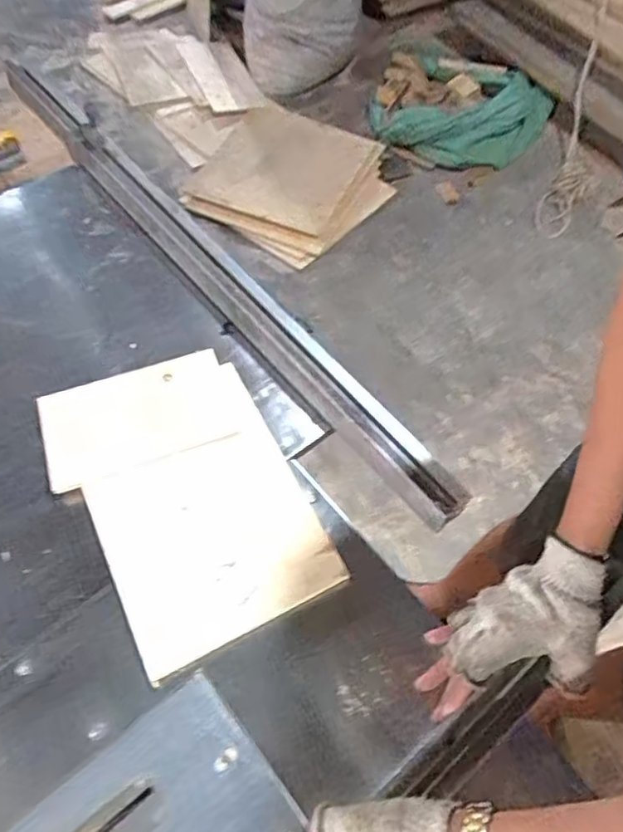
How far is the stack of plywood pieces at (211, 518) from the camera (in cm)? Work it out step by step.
Endpoints: (118, 373), (250, 633)
Actual span ≈ 29.6 cm
Span in the image = sqrt((250 - 118)^2 + (633 - 373)^2) = 292 px
Focal length ≈ 600 px
Distance = focal length * actual span / span in the image = 600 * 29.6 / 292 = 60.8 cm
